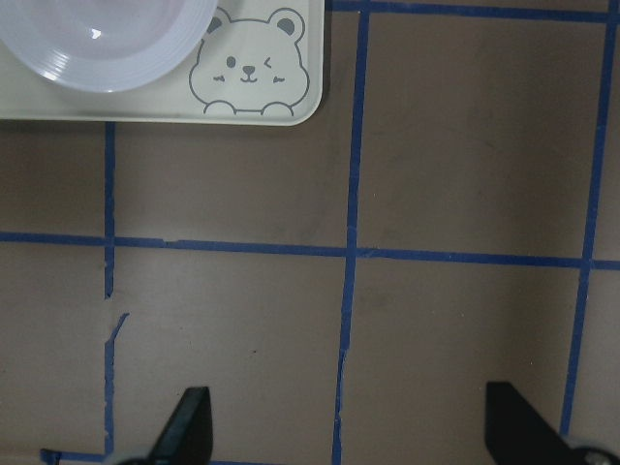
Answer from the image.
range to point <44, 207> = 44.3 cm.
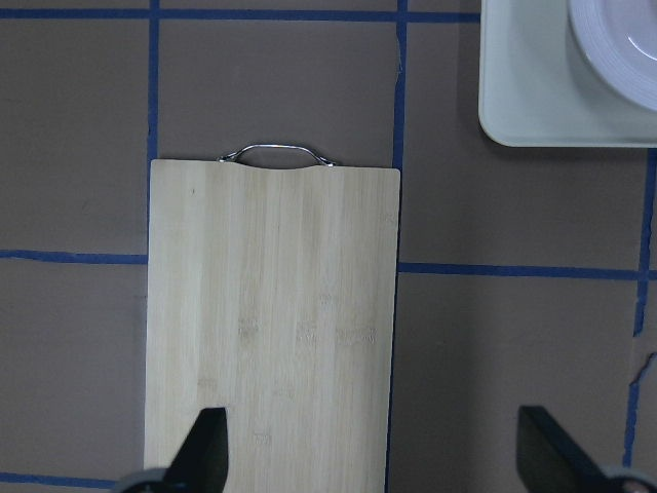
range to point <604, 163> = 44.7 cm.
